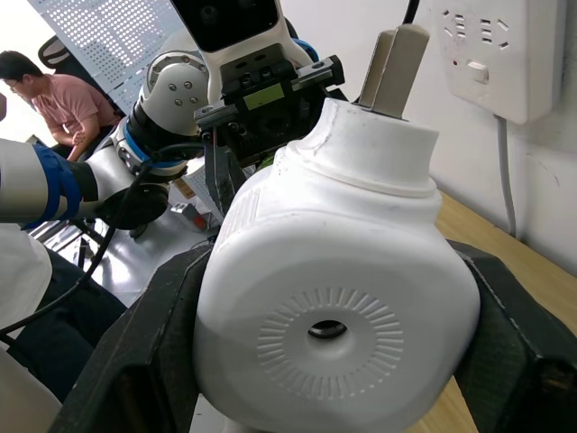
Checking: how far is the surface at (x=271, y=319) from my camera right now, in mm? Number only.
69
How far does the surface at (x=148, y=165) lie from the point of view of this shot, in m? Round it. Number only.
0.30
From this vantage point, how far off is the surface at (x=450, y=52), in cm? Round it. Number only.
27
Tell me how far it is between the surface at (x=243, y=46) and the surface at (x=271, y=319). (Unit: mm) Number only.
147
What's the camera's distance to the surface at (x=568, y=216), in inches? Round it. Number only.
12
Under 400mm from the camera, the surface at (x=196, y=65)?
Yep.
